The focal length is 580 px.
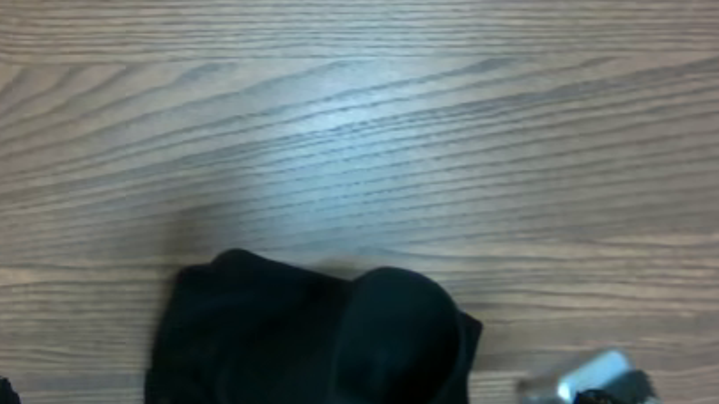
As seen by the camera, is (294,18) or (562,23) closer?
(294,18)

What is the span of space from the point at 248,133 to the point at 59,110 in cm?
11.7

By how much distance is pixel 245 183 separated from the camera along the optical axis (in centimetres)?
35.7

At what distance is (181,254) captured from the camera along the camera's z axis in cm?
35.0

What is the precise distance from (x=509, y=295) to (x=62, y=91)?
1.024ft

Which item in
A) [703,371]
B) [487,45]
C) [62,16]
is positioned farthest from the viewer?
[703,371]

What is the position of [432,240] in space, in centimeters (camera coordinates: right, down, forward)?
(4.6, 2.5, 37.9)

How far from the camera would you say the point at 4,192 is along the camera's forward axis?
1.084 feet

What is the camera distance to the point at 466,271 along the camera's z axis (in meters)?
0.384

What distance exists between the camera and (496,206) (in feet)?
1.269

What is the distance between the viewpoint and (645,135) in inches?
15.92

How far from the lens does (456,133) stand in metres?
0.381

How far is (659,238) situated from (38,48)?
0.421 meters

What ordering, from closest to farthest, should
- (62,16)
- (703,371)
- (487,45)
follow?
1. (62,16)
2. (487,45)
3. (703,371)

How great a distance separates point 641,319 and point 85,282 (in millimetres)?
365

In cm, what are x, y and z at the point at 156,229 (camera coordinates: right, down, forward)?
(-12.7, 1.7, 34.8)

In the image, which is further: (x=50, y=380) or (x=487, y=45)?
(x=487, y=45)

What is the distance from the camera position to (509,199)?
0.388m

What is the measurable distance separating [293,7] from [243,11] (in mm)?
31

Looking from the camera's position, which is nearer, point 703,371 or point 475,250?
point 475,250

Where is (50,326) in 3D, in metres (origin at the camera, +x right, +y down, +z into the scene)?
(-0.191, 0.077, 0.336)

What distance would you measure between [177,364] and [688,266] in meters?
0.340

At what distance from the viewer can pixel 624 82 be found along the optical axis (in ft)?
1.316
